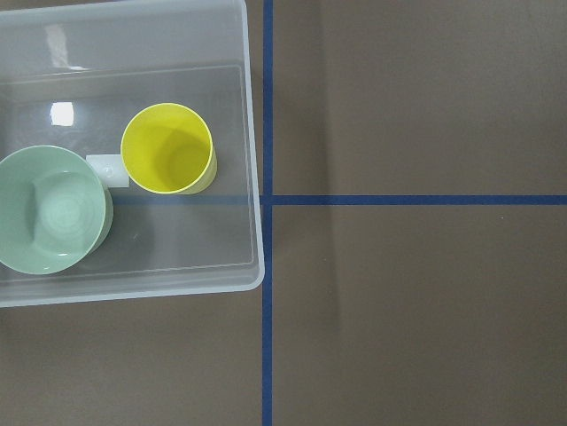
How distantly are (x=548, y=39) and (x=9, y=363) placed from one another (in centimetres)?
65.3

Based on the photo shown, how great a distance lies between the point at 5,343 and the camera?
16.33 inches

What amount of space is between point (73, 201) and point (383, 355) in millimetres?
352

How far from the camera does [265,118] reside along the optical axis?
432 mm

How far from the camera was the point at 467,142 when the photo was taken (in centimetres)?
42.8

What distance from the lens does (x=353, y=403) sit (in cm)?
40.8

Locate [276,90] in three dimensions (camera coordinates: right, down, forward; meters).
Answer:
(-0.007, -0.132, 0.434)

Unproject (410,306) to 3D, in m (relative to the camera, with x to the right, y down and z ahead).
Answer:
(0.128, 0.092, 0.415)

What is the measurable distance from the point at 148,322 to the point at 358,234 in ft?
0.76

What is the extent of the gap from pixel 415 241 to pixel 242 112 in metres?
0.22

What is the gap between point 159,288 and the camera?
0.33 metres

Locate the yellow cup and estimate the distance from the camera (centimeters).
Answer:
(166, 149), 41.7 centimeters

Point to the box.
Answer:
(249, 133)

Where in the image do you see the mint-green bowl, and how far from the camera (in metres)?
(50, 208), 0.425 metres

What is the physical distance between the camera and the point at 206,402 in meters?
0.41

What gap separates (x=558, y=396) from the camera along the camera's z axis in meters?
0.41

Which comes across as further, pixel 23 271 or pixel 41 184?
pixel 41 184

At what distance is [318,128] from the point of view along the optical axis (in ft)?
1.41

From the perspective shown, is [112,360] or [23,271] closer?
[23,271]

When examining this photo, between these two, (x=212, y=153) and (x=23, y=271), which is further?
(x=23, y=271)
